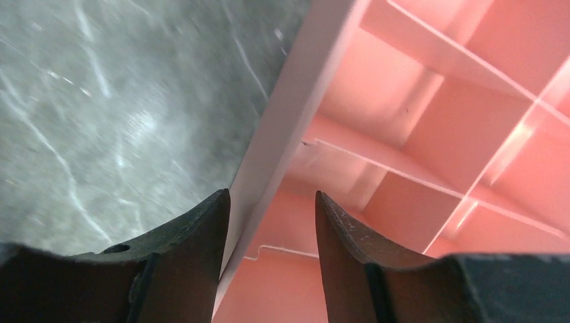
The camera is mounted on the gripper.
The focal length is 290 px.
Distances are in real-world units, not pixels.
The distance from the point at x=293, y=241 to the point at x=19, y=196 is 6.7 in.
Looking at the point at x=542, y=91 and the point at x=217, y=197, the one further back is the point at x=542, y=91.
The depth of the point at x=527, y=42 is 6.2 in.
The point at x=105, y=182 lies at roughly 7.1 in from the camera.
